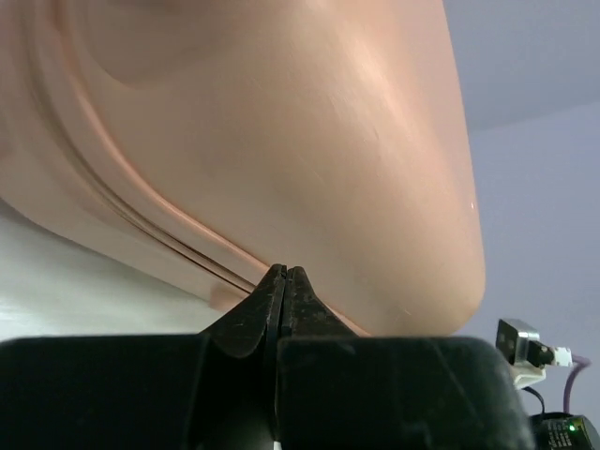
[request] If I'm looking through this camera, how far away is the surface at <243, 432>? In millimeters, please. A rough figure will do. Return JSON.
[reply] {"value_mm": 60}
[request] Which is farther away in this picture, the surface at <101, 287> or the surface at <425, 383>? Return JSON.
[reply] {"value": "surface at <101, 287>"}
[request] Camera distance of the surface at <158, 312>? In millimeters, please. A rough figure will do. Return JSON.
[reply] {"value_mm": 283}
